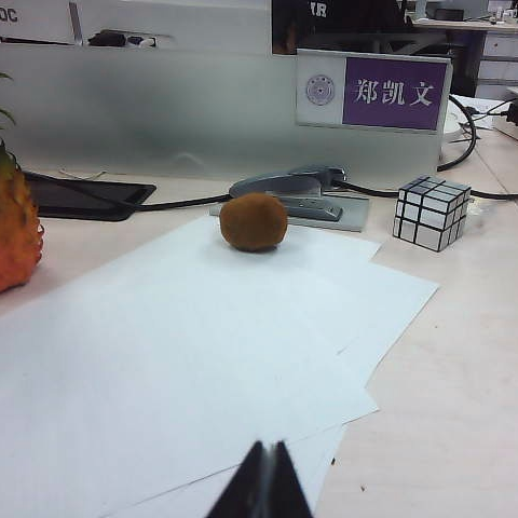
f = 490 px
Operator: Is it a move to the right to line the TCP up with the small brown kiwi near <255, 223>?
Robot: no
Operator: Along the approach axis only, how far from the fingertips to the small brown kiwi near <255, 223>? Roughly is fine. Tell me briefly.
Robot: 365 mm in the pointing direction.
